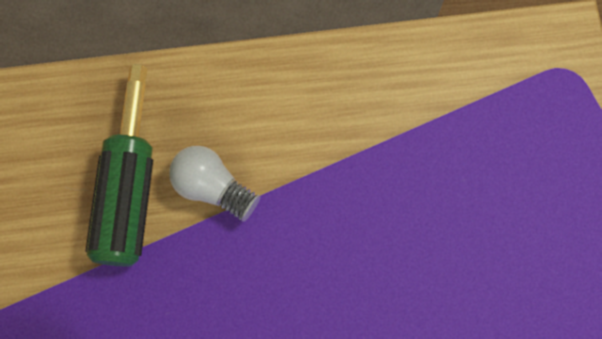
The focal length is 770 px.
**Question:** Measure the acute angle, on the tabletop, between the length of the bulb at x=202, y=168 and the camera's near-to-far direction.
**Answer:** 57°.

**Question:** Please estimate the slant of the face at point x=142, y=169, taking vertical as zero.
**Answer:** 38°.

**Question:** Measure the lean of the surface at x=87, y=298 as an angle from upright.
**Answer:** 90°.

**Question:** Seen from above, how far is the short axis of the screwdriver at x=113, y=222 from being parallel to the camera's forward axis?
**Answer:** 86°.

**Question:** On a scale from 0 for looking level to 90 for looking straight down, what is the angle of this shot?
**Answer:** 76°.

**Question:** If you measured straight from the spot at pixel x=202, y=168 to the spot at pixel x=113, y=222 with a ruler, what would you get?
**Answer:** 5.3 centimetres.

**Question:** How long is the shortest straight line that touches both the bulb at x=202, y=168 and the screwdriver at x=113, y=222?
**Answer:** 0.9 centimetres.

